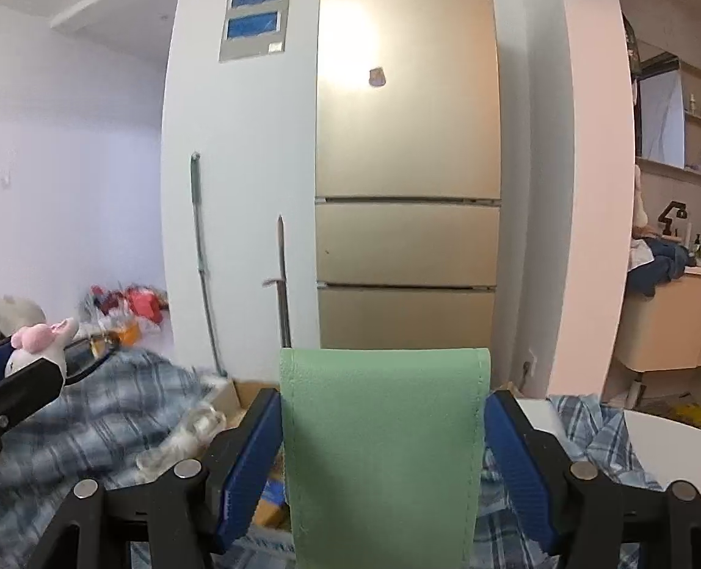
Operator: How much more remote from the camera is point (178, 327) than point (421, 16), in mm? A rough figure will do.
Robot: About 948 millimeters
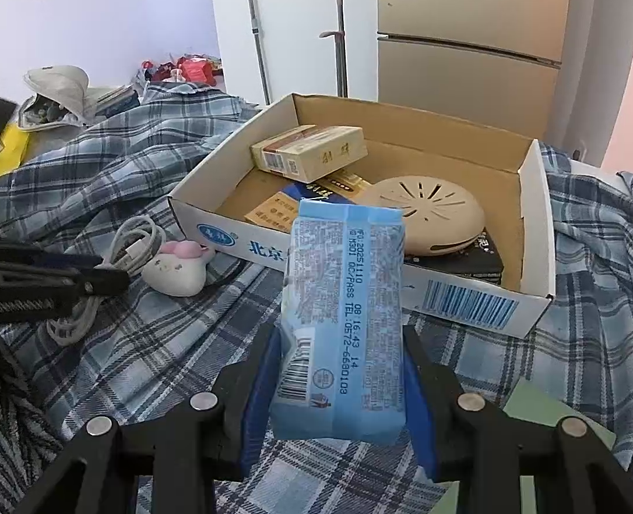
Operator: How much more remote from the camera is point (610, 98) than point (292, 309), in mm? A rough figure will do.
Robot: About 672 millimeters
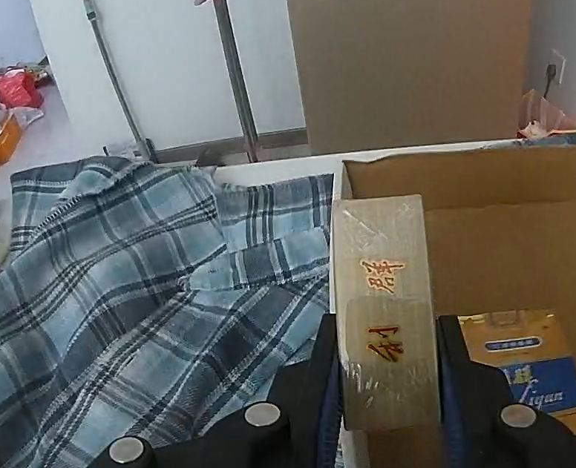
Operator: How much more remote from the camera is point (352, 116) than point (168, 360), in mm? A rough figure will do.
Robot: About 794 millimeters
